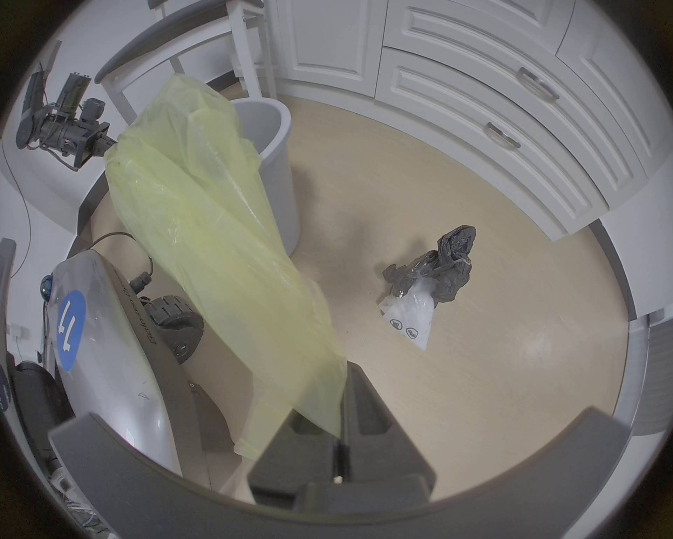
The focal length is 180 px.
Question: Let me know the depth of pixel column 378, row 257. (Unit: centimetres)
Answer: ~36.7cm

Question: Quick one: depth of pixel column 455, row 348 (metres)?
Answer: ~0.310m

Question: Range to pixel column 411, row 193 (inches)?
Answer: ~16.7in

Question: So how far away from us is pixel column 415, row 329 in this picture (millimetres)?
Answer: ~272mm

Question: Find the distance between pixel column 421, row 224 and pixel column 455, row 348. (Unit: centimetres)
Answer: ~28.1cm

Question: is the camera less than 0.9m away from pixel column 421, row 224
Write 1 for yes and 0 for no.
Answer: 1

